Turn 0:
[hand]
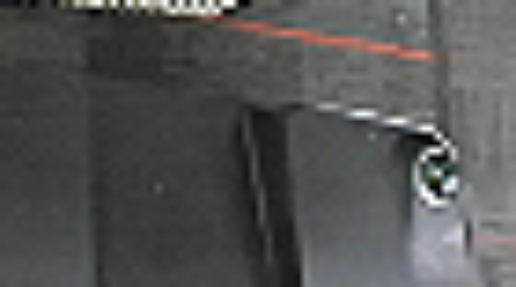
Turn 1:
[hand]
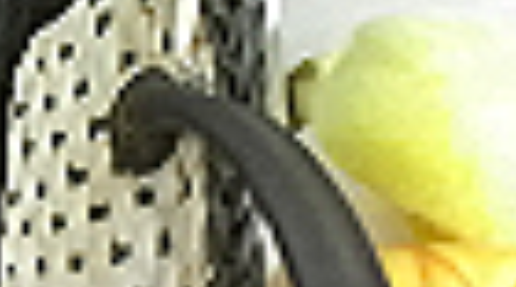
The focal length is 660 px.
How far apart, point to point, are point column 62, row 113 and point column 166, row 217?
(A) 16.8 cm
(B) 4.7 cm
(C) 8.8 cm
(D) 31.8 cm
C
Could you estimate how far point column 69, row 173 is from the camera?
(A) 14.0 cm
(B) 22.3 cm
B
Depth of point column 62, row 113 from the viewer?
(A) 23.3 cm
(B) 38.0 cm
A
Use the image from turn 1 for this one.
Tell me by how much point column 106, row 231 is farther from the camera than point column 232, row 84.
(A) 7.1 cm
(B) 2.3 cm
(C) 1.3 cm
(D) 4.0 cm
D
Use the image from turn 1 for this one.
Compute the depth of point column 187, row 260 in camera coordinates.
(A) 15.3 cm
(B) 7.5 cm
A
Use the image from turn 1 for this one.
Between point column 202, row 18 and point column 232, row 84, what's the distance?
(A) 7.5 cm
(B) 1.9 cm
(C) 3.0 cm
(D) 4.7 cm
B
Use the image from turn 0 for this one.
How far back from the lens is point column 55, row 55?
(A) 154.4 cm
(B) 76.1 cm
B
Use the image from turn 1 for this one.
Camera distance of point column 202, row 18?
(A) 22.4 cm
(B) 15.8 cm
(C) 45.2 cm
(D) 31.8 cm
B
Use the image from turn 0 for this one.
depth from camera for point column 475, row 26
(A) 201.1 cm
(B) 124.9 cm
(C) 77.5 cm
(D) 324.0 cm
B
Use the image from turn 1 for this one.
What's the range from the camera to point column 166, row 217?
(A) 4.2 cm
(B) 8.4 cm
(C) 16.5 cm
C
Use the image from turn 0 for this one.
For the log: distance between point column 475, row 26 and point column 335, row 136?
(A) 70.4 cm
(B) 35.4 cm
A
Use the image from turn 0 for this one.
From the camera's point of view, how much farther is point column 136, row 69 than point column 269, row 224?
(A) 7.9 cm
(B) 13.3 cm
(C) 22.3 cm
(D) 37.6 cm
C
